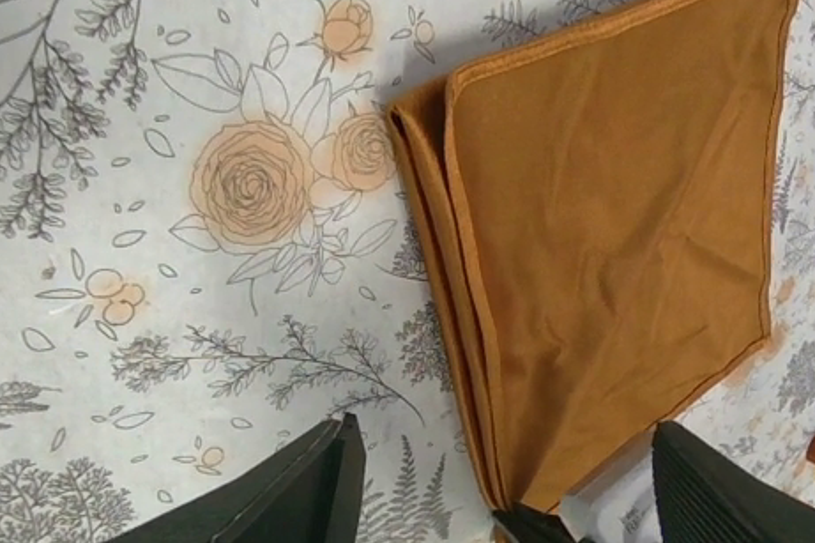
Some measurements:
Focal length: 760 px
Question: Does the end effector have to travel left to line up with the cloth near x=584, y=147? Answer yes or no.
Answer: No

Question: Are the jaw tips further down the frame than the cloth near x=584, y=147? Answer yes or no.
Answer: Yes

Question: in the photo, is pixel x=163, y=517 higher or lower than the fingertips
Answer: Lower

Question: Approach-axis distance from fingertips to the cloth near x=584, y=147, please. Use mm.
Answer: 180 millimeters

